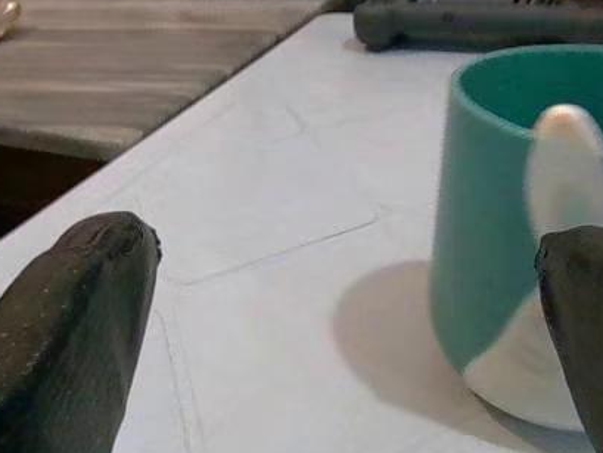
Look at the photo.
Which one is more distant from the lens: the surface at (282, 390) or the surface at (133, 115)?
the surface at (133, 115)
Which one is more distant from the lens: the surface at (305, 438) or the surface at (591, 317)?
the surface at (305, 438)
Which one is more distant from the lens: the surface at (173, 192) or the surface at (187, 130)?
the surface at (187, 130)
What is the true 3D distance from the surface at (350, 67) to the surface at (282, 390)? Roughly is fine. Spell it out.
thirty-three centimetres
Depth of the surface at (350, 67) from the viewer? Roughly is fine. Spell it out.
forty-seven centimetres
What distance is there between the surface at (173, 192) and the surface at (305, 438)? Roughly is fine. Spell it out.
seventeen centimetres
